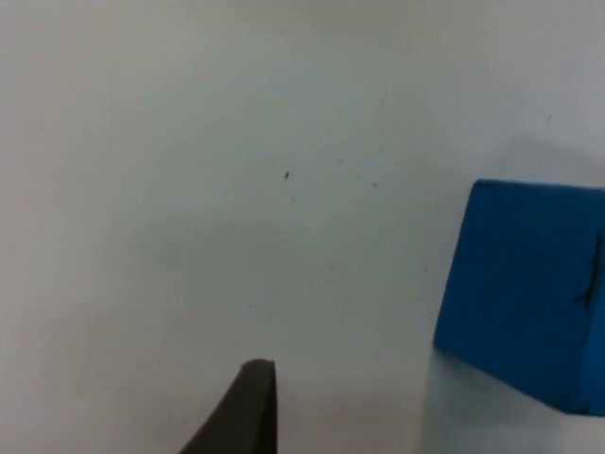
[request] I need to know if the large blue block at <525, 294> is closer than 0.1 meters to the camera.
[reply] No
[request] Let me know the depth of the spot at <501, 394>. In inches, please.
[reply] 7.2 inches
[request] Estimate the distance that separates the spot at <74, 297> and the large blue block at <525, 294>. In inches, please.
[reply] 4.0 inches
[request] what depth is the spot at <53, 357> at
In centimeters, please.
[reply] 12.6 centimeters
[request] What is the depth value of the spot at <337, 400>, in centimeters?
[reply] 15.8 centimeters
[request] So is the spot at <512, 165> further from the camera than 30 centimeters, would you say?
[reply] No
